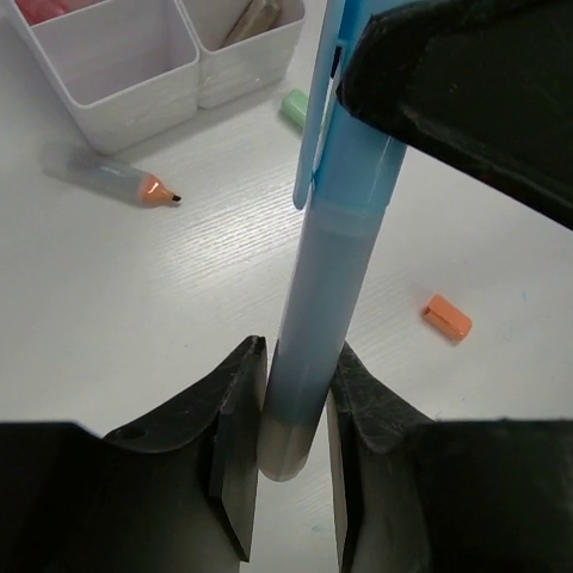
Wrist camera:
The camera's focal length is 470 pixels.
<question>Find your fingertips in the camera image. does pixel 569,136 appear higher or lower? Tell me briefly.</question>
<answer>Pixel 569,136 is higher in the camera image.</answer>
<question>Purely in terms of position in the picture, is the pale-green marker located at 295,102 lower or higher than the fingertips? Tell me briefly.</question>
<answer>In the picture, the pale-green marker located at 295,102 appears higher than the fingertips.</answer>
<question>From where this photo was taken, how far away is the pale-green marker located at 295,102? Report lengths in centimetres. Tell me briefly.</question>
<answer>Its depth is about 39.7 cm.</answer>
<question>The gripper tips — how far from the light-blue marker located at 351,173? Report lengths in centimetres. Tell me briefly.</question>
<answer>About 7.5 cm.</answer>
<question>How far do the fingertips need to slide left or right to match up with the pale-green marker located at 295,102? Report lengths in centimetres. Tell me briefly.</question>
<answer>Maybe 0.9 cm left.</answer>
